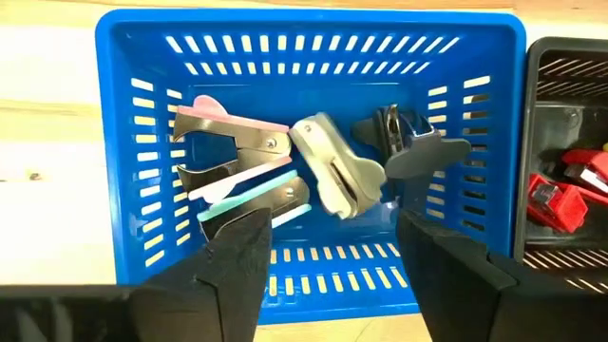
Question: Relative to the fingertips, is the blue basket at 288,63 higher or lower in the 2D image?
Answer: higher

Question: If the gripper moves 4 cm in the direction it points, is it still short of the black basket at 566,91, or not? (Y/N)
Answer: Y

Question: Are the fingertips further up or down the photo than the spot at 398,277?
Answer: up

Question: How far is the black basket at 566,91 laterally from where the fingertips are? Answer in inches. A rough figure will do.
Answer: right by 5 in

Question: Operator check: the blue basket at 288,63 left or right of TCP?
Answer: left

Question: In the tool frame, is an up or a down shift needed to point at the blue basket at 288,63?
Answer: up

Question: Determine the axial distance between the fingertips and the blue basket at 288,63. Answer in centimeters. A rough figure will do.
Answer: 5 cm

